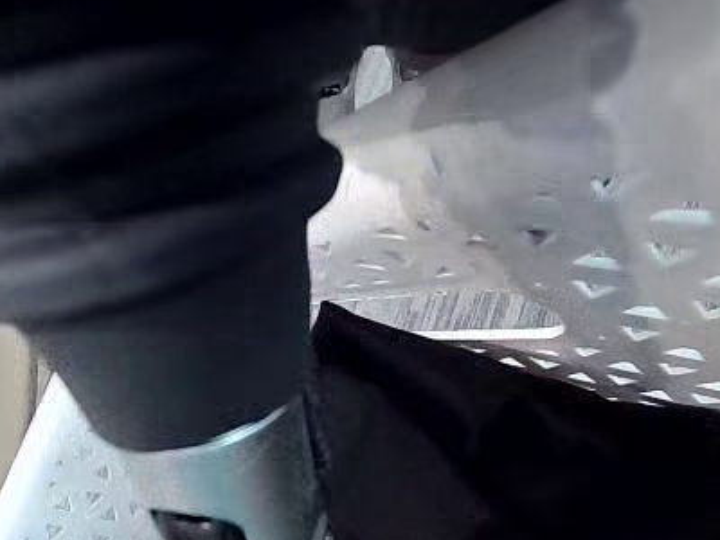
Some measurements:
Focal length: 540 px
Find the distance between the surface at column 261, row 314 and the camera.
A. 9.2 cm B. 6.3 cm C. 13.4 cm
B. 6.3 cm
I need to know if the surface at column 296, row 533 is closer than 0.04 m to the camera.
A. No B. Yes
A. No
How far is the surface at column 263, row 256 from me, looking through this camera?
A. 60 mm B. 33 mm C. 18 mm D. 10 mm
A. 60 mm
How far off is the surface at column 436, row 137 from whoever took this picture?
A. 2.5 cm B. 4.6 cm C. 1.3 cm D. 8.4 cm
D. 8.4 cm
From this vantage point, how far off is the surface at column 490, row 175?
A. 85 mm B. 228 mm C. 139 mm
A. 85 mm
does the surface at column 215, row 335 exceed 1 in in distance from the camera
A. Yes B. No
A. Yes
